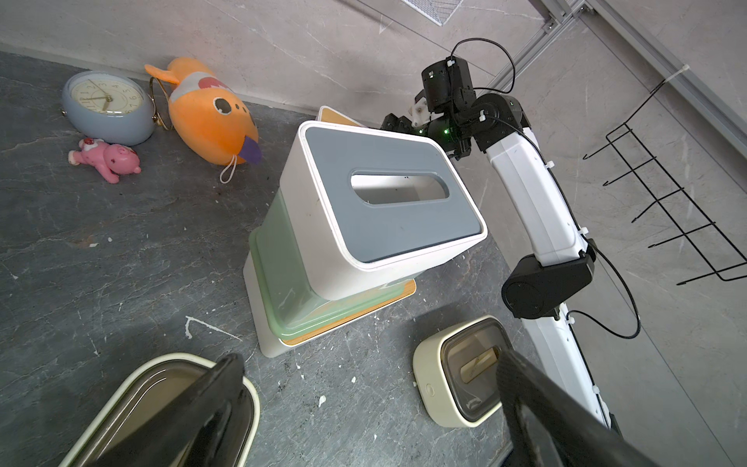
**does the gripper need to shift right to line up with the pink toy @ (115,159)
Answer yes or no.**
No

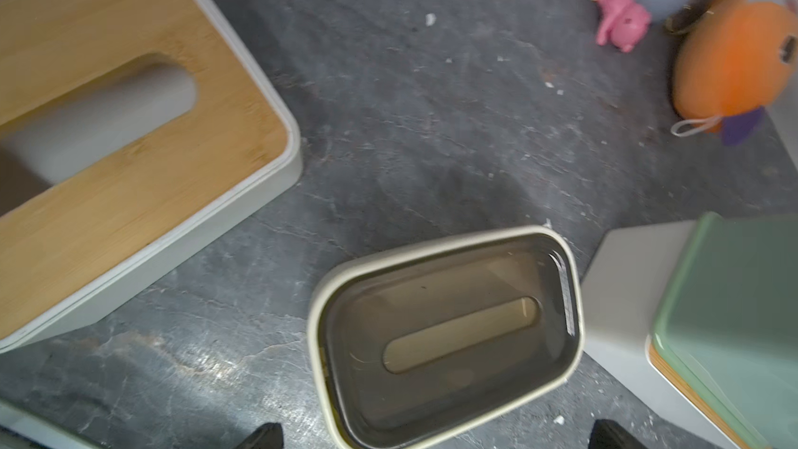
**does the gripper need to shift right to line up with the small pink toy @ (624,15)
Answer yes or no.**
Yes

